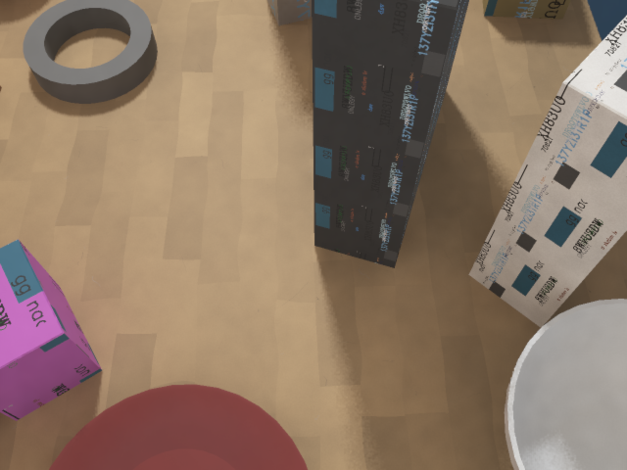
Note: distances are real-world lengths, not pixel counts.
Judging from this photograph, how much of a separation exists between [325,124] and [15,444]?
0.286 metres

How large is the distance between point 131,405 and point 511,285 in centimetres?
26.5

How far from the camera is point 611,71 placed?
0.282m

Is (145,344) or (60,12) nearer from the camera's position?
(145,344)

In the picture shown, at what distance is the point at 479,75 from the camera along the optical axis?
21.79 inches

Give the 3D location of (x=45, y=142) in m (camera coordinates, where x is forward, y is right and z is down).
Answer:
(0.520, -0.226, -0.078)

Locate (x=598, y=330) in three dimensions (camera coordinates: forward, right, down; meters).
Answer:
(0.394, 0.182, 0.061)

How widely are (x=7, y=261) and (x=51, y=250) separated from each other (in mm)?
89

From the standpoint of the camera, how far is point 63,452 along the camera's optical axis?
0.376m

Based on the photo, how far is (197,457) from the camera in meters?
0.390

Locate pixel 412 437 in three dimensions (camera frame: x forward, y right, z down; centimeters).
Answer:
(39.9, 6.4, 13.1)

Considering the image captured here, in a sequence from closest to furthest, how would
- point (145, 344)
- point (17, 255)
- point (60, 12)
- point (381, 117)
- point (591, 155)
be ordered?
point (591, 155)
point (381, 117)
point (17, 255)
point (145, 344)
point (60, 12)

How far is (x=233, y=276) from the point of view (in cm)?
45.7

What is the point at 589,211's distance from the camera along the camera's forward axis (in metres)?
0.323

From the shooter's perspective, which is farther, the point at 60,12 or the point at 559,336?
the point at 60,12

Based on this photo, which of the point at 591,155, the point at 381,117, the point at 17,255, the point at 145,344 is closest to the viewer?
the point at 591,155

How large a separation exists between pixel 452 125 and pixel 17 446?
40.6 cm

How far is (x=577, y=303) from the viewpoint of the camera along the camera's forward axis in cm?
44.4

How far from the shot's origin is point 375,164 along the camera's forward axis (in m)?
0.357

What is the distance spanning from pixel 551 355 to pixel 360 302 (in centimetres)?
13.2

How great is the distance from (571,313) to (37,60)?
47.1 centimetres

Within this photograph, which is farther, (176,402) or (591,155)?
(176,402)

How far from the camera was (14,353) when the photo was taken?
0.352m
